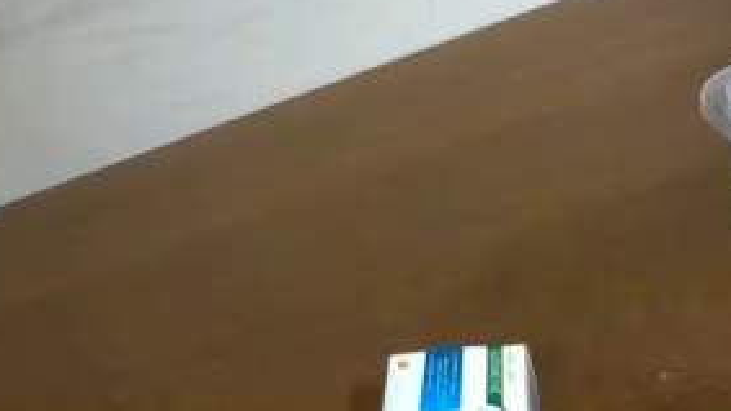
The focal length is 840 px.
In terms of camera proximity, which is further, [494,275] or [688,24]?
[688,24]

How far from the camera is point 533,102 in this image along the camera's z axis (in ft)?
1.70

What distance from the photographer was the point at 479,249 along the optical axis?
411mm

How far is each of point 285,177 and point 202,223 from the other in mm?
60

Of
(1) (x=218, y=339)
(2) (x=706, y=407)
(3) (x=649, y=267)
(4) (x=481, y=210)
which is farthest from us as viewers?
(4) (x=481, y=210)

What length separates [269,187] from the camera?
0.52m

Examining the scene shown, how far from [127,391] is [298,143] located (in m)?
0.23

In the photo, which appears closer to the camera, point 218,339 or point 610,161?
point 218,339

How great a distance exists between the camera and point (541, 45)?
58.1 centimetres

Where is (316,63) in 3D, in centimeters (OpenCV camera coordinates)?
(-3.7, -10.5, 61.8)

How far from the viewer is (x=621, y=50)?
21.29 inches

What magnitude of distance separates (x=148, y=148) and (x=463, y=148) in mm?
253

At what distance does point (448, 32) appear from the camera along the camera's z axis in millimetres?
630

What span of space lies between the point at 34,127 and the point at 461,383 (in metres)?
0.42

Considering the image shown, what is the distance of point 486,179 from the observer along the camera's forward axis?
0.46 m

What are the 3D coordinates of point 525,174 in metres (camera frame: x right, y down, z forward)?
(0.082, -0.016, 0.456)

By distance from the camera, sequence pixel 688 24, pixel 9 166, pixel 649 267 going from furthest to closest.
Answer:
pixel 9 166 > pixel 688 24 > pixel 649 267

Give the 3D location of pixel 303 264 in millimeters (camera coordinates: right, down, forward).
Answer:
(-33, 31, 438)

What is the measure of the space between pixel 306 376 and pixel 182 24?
0.32 metres

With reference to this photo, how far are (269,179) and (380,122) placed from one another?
3.25 inches

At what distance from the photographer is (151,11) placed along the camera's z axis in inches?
22.68

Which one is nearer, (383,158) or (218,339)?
(218,339)

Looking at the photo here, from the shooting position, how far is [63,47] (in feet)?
1.88
